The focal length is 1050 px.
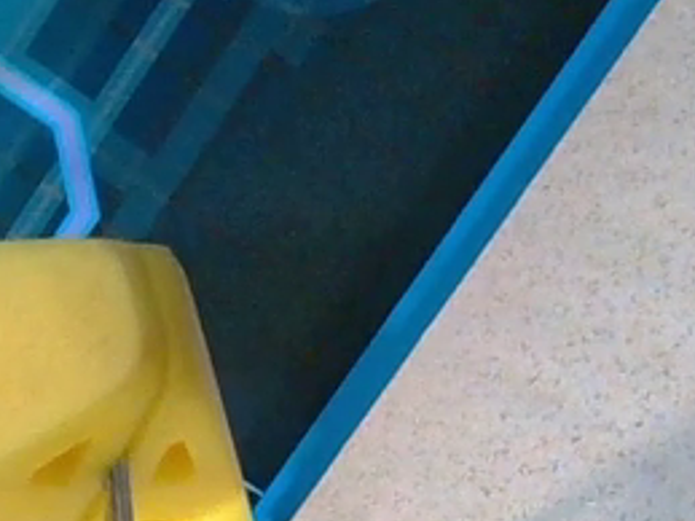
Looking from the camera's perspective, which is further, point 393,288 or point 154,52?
point 393,288

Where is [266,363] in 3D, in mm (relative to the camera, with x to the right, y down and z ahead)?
(-57, 73, 736)

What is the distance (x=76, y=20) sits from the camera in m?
0.66

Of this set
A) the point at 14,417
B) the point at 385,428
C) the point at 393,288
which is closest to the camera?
the point at 14,417

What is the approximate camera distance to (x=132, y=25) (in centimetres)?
67.2

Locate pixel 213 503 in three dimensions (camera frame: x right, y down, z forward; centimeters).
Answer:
(-1.4, 2.5, 10.7)

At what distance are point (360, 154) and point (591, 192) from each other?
6.90 inches

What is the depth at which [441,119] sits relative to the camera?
2.461 feet

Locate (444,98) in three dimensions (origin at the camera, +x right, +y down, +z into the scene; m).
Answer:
(0.063, -0.109, 0.748)

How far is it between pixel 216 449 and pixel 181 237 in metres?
0.61

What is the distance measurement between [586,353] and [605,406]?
41 millimetres

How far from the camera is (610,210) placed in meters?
0.59

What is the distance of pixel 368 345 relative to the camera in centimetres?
75.7

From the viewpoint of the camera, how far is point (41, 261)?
0.311 ft

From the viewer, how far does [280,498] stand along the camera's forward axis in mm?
724

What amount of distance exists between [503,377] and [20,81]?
0.35m

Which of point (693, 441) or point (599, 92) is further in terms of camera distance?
point (599, 92)

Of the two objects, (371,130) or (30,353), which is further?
(371,130)

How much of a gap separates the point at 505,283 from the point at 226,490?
53.8 cm

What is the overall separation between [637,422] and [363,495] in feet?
0.65

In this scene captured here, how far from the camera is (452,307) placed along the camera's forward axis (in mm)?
667

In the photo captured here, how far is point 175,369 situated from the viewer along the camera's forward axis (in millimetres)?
93

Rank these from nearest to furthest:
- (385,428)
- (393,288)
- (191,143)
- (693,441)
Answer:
(693,441) < (385,428) < (191,143) < (393,288)
